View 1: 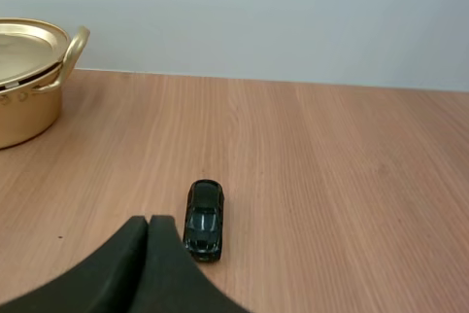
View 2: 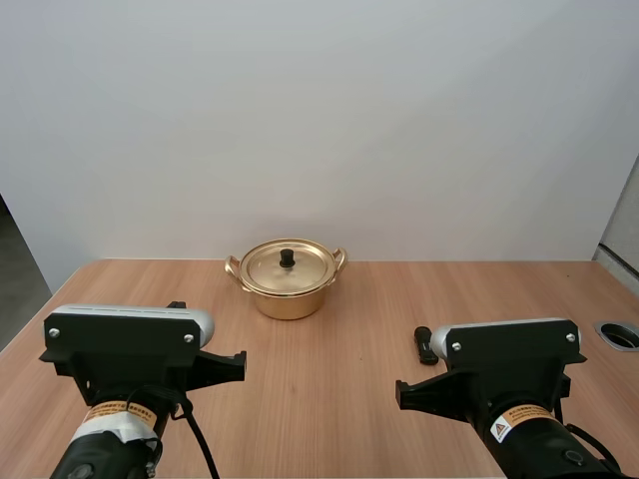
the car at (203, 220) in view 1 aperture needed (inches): 1.0
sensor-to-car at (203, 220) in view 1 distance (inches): 10.2
